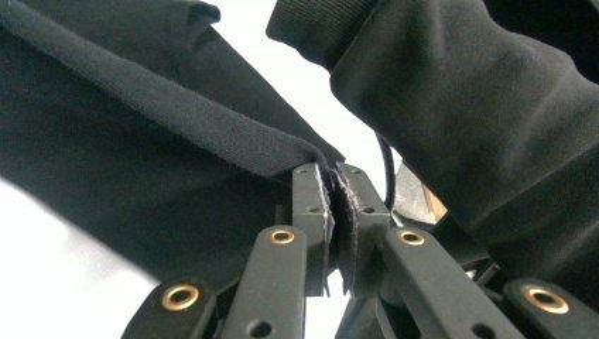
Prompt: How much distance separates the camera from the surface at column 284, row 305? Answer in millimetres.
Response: 52

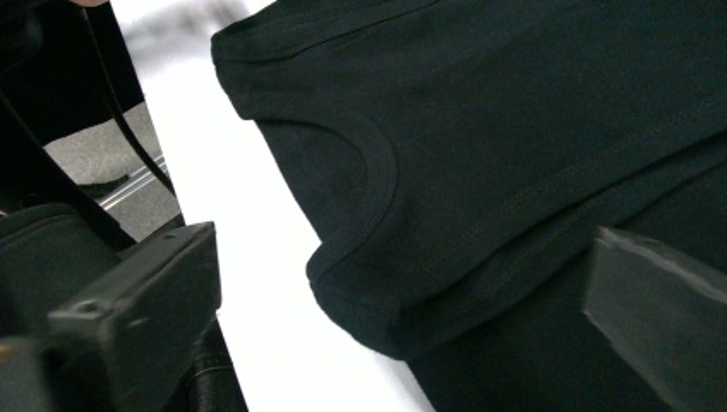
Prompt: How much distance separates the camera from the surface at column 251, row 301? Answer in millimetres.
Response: 185

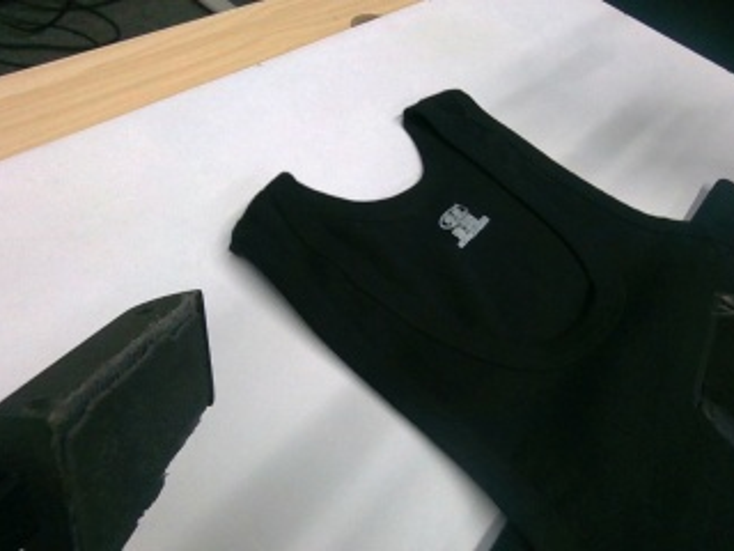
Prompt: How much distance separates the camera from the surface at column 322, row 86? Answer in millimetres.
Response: 351

